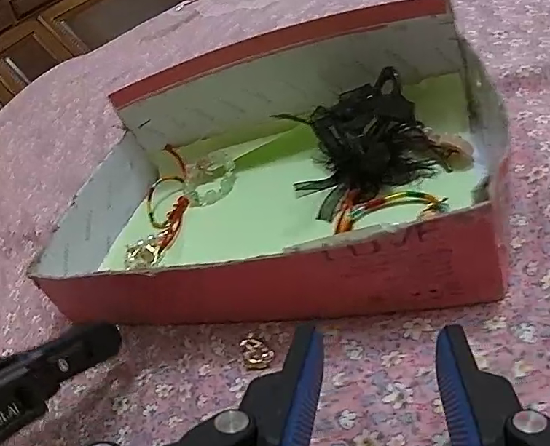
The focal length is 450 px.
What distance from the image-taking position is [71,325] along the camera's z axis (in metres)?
0.28

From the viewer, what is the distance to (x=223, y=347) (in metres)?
0.21

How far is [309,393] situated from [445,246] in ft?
0.27

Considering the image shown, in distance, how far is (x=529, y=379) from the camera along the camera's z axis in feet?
0.42

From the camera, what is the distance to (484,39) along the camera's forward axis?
0.33 metres

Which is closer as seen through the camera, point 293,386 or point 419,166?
point 293,386

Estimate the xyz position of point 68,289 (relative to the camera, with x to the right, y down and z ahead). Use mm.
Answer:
(-124, 37, 243)

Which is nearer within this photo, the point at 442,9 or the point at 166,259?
the point at 442,9

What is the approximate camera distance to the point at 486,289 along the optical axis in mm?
163

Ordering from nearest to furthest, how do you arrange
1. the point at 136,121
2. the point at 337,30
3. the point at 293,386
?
the point at 293,386 → the point at 337,30 → the point at 136,121

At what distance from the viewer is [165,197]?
1.155 feet

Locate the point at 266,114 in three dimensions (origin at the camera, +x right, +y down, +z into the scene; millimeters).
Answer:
(-8, -79, 323)

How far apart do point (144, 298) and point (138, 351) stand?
41 millimetres

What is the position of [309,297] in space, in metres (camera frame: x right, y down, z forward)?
(0.014, 0.031, 0.186)

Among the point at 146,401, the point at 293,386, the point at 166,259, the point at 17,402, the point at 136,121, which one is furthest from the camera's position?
the point at 136,121

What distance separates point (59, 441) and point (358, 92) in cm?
27.8

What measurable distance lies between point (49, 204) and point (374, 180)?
393mm

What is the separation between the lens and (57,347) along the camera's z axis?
184mm

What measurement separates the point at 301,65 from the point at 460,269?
0.18 m

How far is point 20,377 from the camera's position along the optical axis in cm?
14.8

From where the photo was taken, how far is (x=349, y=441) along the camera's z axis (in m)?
0.15

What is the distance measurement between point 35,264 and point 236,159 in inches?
6.42

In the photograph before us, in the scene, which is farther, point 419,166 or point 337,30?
point 337,30
